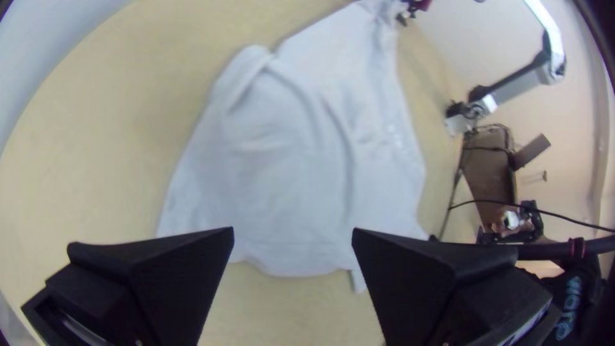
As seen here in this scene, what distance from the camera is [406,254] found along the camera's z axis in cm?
6.4

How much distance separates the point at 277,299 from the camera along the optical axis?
0.252 meters

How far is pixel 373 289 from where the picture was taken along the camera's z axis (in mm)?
84

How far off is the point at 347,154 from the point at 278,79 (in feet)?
0.479

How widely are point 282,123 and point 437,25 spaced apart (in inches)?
30.60

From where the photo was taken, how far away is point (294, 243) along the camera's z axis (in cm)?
27.1

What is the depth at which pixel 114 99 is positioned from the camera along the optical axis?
7.91 inches

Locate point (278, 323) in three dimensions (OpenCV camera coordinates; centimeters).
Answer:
(-1.8, 19.5, 24.7)

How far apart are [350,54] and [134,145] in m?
0.367

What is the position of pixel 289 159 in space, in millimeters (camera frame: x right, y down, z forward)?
(-3, -23, 283)

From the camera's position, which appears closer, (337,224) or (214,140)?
(214,140)

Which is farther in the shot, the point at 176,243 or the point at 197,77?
the point at 197,77

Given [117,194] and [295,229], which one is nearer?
[117,194]

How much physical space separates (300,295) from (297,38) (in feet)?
1.239

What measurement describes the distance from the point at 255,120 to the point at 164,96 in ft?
0.404

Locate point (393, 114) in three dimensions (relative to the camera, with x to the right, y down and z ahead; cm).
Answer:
(19.2, -11.9, 37.6)

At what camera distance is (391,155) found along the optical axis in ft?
1.175

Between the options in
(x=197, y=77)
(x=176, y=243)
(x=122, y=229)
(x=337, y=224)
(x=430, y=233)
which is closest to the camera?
(x=176, y=243)

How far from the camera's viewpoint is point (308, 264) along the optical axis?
0.275 meters

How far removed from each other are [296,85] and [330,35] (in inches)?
5.80

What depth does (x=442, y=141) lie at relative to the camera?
447 millimetres

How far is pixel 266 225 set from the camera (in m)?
0.261

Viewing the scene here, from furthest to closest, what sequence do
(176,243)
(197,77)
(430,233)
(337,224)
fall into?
(430,233) → (337,224) → (197,77) → (176,243)
